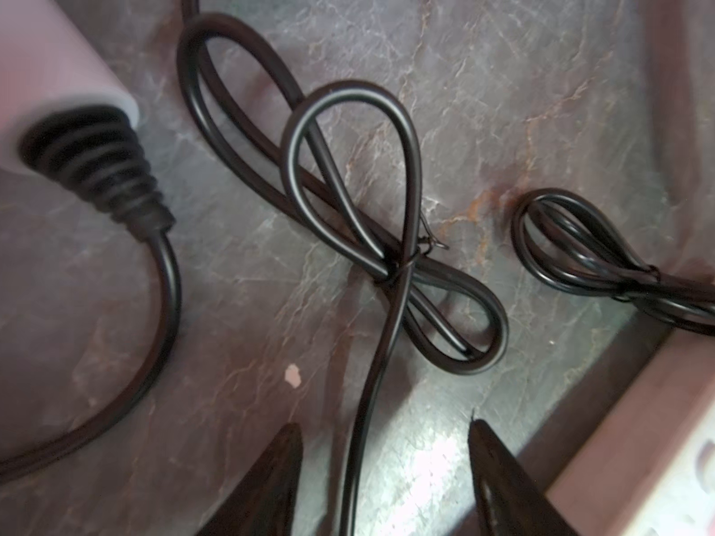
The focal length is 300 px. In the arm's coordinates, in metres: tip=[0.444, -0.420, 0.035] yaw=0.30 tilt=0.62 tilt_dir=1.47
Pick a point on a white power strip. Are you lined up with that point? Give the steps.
White power strip: pixel (675, 470)
Where the gripper would land if lowered vertically: (373, 415)
Gap right in the picture ≈ 0.110 m
Gap up in the picture ≈ -0.020 m
Picture right, in the arm's axes = (cos(yaw), sin(yaw)) = (cos(0.30), sin(0.30)) = (0.955, 0.296)
Picture up, in the arm's axes = (-sin(yaw), cos(yaw)) = (-0.296, 0.955)
Move = gap right · picture right + gap up · picture up = 0.110 · (0.955, 0.296) + (-0.020) · (-0.296, 0.955) = (0.111, 0.013) m
Goal = tip + move = (0.444, -0.420) + (0.111, 0.013) = (0.555, -0.407) m
Length of the move = √(0.111² + 0.013²) = 0.112 m
Lined up (within 0.02 m)? 0.112 ≥ 0.02, so no
